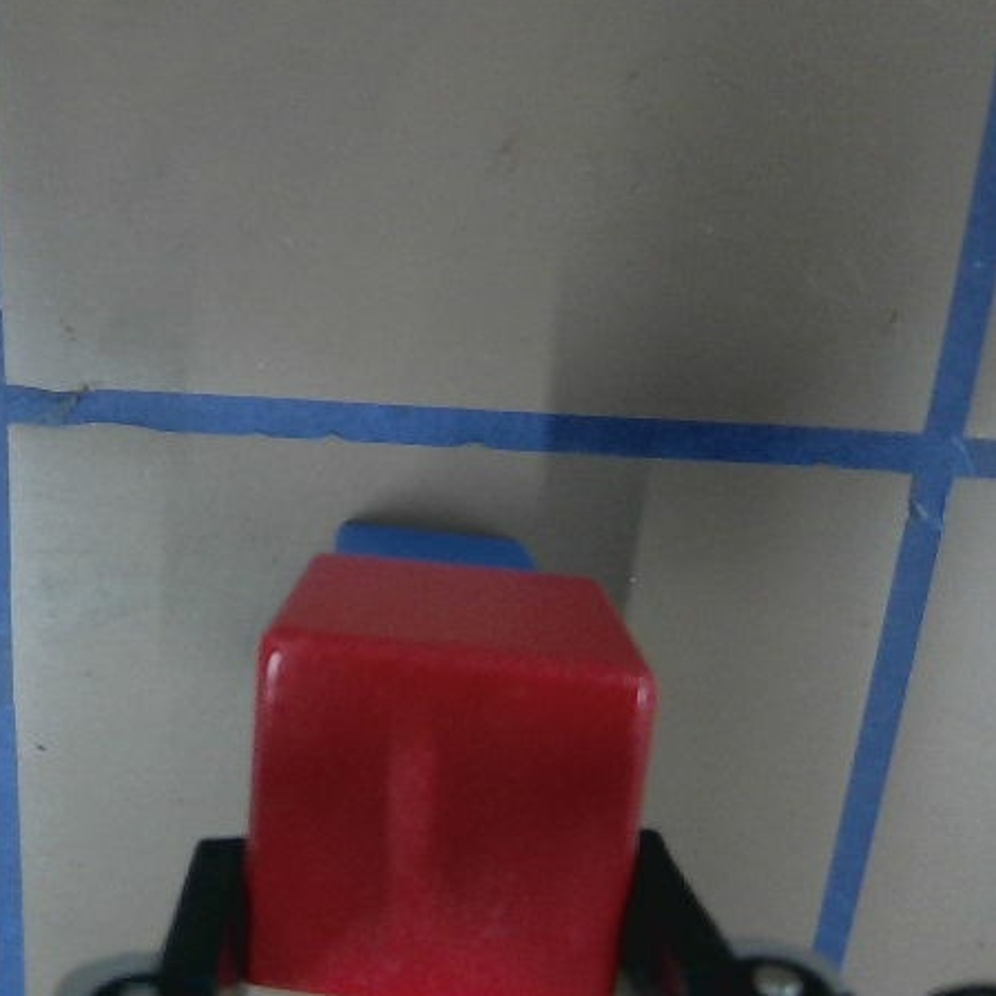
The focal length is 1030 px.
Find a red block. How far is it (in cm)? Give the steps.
Location: (454, 729)
Edges: (254, 764), (639, 809)
Span in the image = √((639 - 254)² + (809 - 764)²) = 388 px
True span ≈ 4.8 cm
Distance = focal length · true span / span in the image = 1030 · 4.8 / 388 = 12.7 cm
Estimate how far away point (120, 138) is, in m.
0.241
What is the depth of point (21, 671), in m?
0.279
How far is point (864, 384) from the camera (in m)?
0.253
